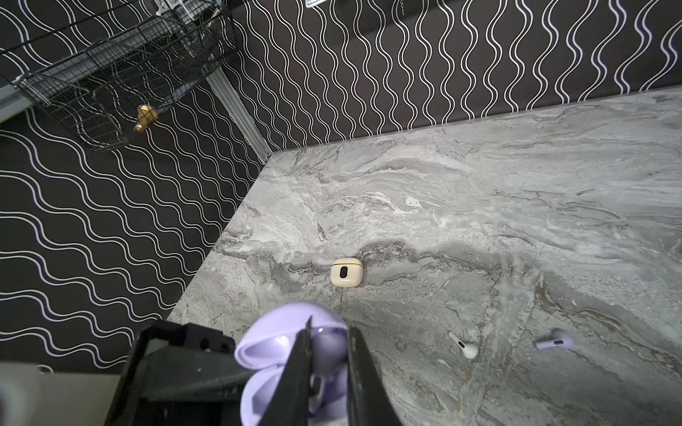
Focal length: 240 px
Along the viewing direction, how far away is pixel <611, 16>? 39.0 cm
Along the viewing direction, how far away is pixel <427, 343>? 29.8 cm
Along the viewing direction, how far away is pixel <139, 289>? 51.2 cm
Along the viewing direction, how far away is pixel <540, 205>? 35.4 cm
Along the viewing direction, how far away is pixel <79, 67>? 42.0 cm
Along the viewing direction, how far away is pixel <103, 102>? 46.8 cm
